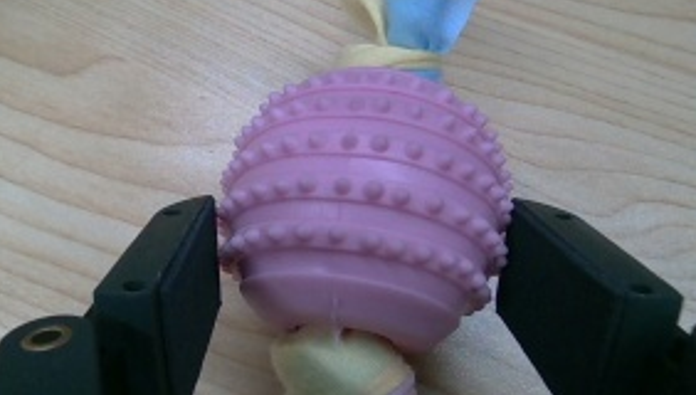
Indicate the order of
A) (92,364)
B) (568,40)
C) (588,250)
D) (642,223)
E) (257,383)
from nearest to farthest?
1. (92,364)
2. (588,250)
3. (257,383)
4. (642,223)
5. (568,40)

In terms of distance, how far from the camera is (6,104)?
0.488 feet

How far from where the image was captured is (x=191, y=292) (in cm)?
7.8

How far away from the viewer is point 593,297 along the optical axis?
0.074m

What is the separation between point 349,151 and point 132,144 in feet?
0.294

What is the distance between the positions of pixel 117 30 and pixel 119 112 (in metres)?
0.029

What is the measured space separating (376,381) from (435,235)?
0.077 ft

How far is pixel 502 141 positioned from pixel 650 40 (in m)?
0.059

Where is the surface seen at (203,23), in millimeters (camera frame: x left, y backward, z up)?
(44, -162, 53)

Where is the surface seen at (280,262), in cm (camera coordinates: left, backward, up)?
(1.0, -7.9, -1.0)

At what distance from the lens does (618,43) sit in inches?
6.53

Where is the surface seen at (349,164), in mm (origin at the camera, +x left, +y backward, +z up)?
(0, -79, 5)

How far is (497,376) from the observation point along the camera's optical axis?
0.416 ft

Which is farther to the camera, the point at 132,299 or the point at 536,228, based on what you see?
the point at 536,228

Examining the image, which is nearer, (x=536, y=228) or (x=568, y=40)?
(x=536, y=228)

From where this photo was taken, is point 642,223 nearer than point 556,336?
No

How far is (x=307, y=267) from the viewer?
0.077 meters

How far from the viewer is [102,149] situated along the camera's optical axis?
145 mm

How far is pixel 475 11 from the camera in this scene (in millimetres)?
168

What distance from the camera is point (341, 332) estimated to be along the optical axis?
0.081 meters

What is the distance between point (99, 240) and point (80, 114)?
0.128ft

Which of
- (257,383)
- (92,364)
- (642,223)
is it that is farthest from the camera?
(642,223)
